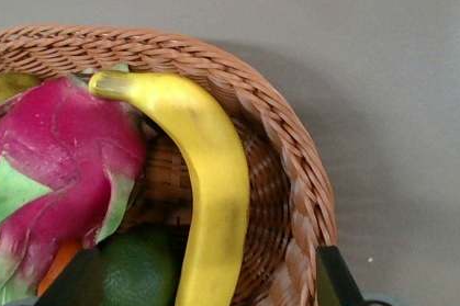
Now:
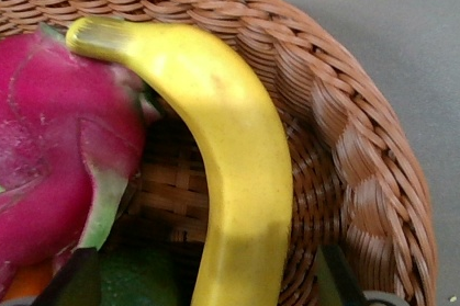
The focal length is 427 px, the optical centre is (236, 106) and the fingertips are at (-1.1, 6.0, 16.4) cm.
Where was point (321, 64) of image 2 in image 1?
[260, 101]
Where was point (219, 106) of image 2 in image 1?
[194, 130]
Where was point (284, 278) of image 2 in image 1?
[249, 248]
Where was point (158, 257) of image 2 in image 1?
[158, 235]
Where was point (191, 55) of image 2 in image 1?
[174, 95]
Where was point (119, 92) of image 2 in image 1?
[126, 120]
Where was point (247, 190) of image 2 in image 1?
[216, 186]
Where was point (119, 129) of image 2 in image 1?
[127, 146]
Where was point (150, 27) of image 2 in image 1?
[146, 77]
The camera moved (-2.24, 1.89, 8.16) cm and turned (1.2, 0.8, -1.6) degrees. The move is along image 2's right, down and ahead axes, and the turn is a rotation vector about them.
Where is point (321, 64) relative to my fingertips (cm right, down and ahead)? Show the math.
Match in image 1: (260, 101)
Lens distortion: small
Without the rotation = (260, 101) rotated by (-1.2, -0.8, 1.6) degrees = (254, 111)
Shift in x = 254 - 321 = -67 px
Pixels from centre = 254 - 236 = 18 px
Depth = (focal length * move right - pixels from centre * move ahead) / shift = (427 * (-2.24) - 18 * 8.16) / (-67) = (-956.48 - 146.88) / (-67) = -1103.36 / (-67) = 16.5 cm
Right of the camera = (x - centre x) * depth / focal length = (321 - 236) * 16.5 / 427 = 3.3 cm
Down from the camera = (y - centre y) * depth / focal length = (64 - 106) * 16.5 / 427 = -1.6 cm
Offset = (right, down, depth) - fingertips = (3.3, -1.6, 16.5) - (-1.1, 6.0, 16.4) = (4.4, -7.6, 0.1) cm
Between the fingers? no
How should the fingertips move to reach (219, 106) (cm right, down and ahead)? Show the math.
Match in image 1: (194, 130)
Lens distortion: small
Without the rotation = (194, 130) rotated by (-1.2, -0.8, 1.6) degrees = (187, 138)
Shift in x = 187 - 219 = -32 px
Pixels from centre = 187 - 236 = -49 px
Depth = (focal length * move right - pixels from centre * move ahead) / shift = (427 * (-2.24) - (-49) * 8.16) / (-32) = (-956.48 - (-399.84)) / (-32) = -556.64 / (-32) = 17.4 cm
Right of the camera = (x - centre x) * depth / focal length = (219 - 236) * 17.4 / 427 = -0.7 cm
Down from the camera = (y - centre y) * depth / focal length = (106 - 106) * 17.4 / 427 = 0.0 cm
Offset = (right, down, depth) - fingertips = (-0.7, 0.0, 17.4) - (-1.1, 6.0, 16.4) = (0.4, -6.0, 1.0) cm
Between the fingers? no
